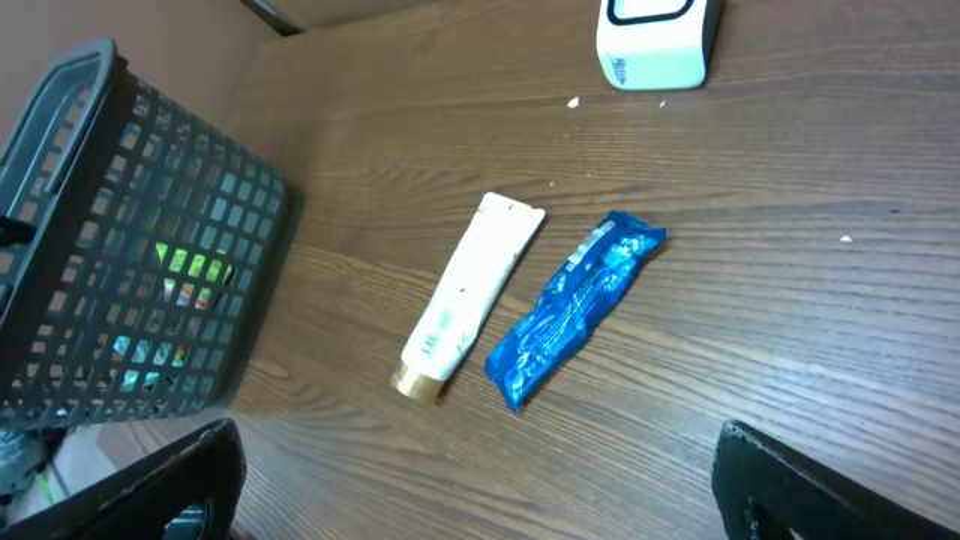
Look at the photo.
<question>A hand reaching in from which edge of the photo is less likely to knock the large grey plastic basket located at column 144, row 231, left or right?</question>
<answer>right</answer>
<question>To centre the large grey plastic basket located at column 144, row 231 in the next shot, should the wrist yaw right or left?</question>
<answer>left</answer>
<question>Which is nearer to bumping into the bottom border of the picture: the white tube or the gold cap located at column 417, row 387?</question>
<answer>the gold cap</answer>
